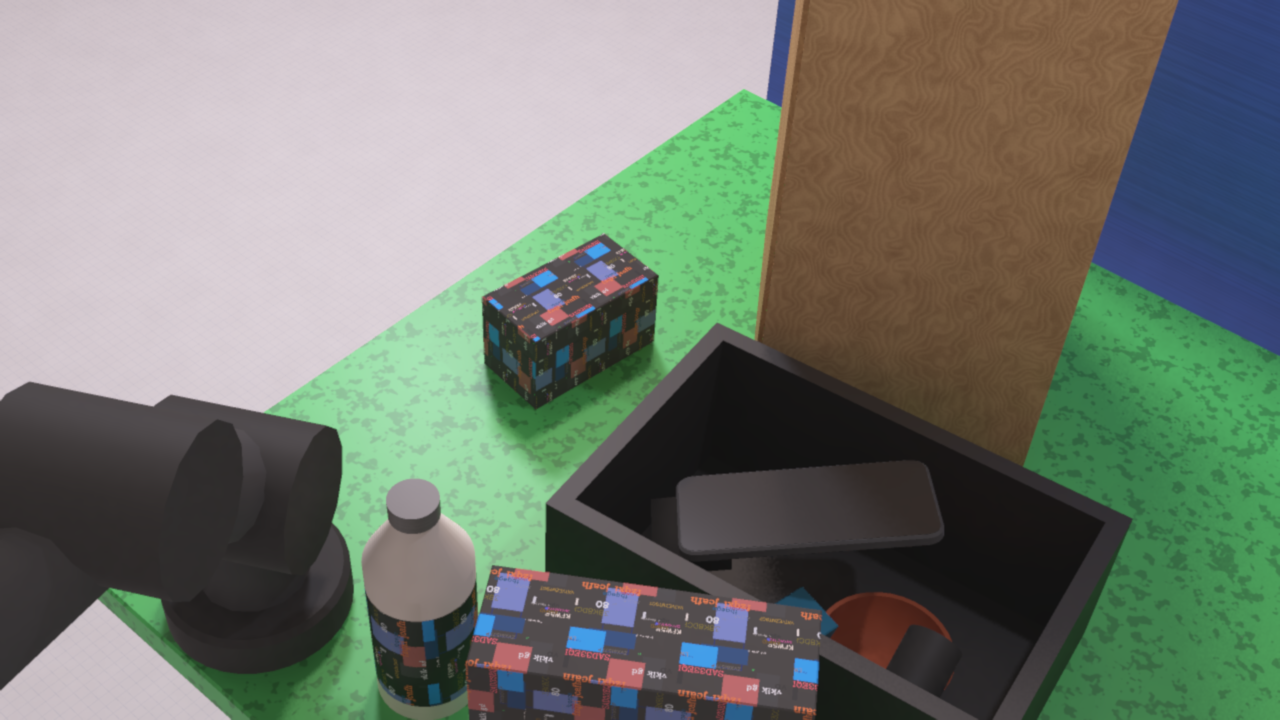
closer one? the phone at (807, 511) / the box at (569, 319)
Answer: The phone.
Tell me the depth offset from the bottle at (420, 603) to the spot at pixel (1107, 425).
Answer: 29.5 centimetres.
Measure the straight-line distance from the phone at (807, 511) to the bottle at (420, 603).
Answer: 24.5 centimetres.
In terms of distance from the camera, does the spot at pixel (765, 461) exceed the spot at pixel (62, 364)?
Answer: No.
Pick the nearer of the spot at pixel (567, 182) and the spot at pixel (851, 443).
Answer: The spot at pixel (851, 443).
